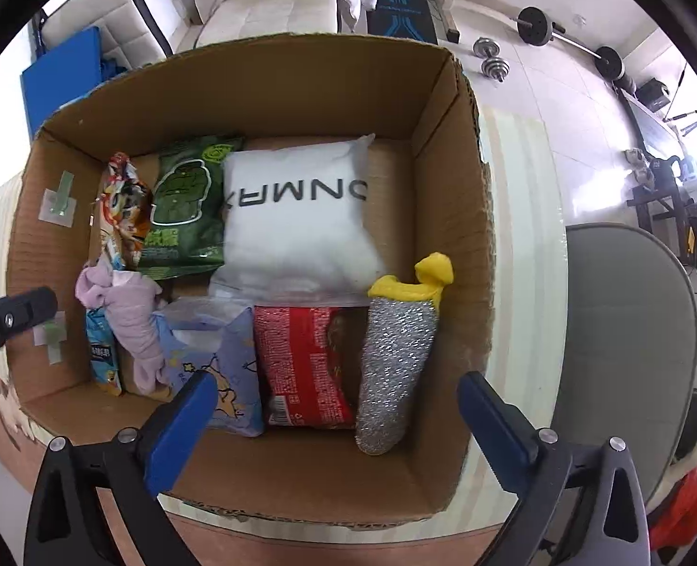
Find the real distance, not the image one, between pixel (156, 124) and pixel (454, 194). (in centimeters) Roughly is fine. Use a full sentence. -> The direct distance between pixel (156, 124) and pixel (454, 194) works out to 23 centimeters.
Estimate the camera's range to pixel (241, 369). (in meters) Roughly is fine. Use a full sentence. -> The z-distance from the camera to pixel (241, 369) is 0.16 meters.
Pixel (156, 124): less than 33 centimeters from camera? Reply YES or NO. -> YES
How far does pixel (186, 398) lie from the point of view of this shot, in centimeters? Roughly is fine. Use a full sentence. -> From the viewpoint of this photo, pixel (186, 398) is 8 centimeters away.
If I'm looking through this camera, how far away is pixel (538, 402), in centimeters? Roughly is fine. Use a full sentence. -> Measured from the camera, pixel (538, 402) is 22 centimeters away.
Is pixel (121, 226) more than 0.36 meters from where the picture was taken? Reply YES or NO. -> NO
